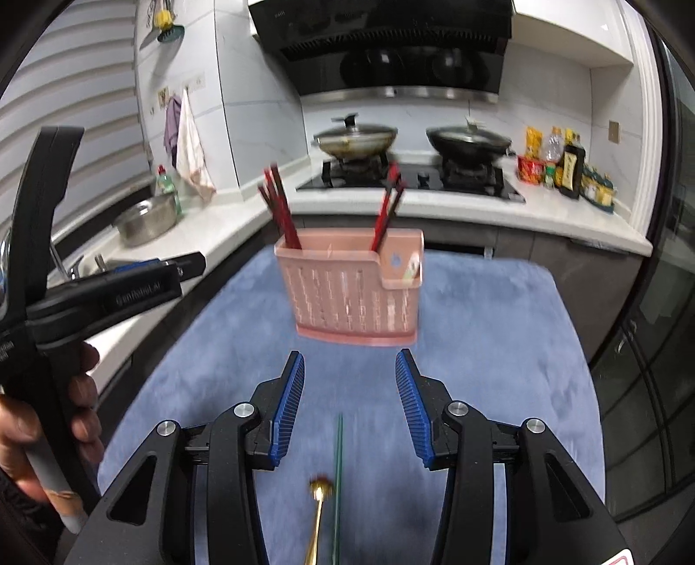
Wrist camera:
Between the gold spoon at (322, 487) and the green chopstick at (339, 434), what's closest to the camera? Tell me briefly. It's the gold spoon.
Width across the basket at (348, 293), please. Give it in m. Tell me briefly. The basket at (348, 293): about 0.177 m.
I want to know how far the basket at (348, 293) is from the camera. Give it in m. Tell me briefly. The camera is 0.340 m from the basket at (348, 293).
